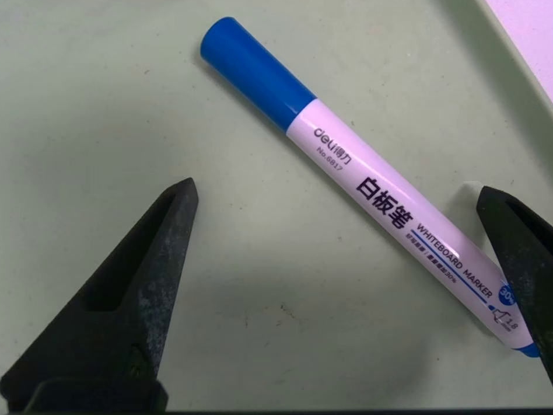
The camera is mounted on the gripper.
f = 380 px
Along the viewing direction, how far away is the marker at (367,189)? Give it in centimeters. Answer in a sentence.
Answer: Measured from the camera, the marker at (367,189) is 11.3 centimeters away.
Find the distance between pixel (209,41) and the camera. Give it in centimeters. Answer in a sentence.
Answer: Pixel (209,41) is at a depth of 11.8 centimeters.
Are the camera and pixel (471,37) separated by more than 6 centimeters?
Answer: Yes.
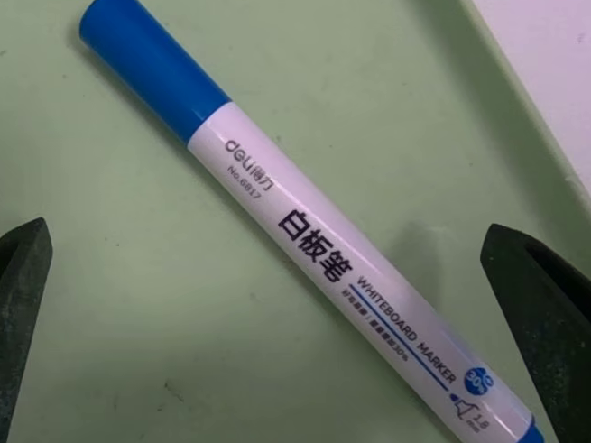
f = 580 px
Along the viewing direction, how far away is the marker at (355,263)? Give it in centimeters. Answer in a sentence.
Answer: Measured from the camera, the marker at (355,263) is 13.3 centimeters away.
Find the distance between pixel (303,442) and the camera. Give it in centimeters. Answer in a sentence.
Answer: Pixel (303,442) is at a depth of 14.1 centimeters.
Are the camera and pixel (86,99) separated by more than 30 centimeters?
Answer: No.
